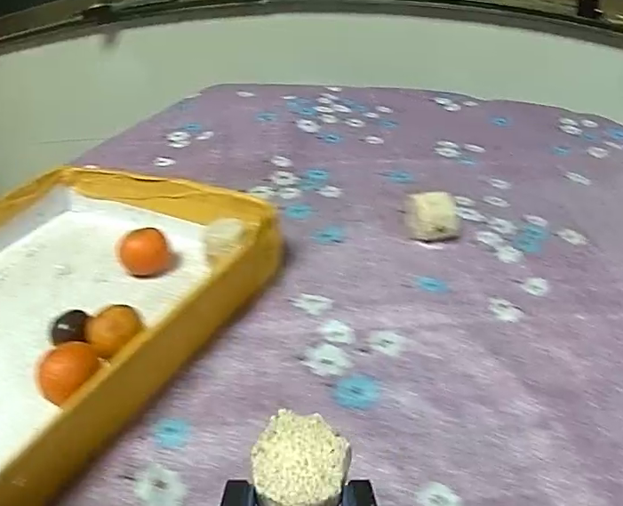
Query: I need to know which is nearer the camera, the point at (105, 201) or the beige hexagonal chunk at (300, 469). Reply in plain English.
Result: The beige hexagonal chunk at (300, 469), by the look of it.
Query: Estimate the distance from the camera to the point at (71, 213). Report lengths in centimetres. Roughly is fine. Tell me briefly.
Result: Estimated at 43 centimeters.
Query: Estimate how far the beige hexagonal chunk at (300, 469) lies from the point at (327, 171) in the physical scene. Report lengths in centimetres. Roughly is fine. Tell me briefly.
Result: Around 40 centimeters.
Query: Of the point at (327, 171) and the point at (143, 293), which sits deeper in the scene? Tell me briefly.
Result: The point at (327, 171) is more distant.
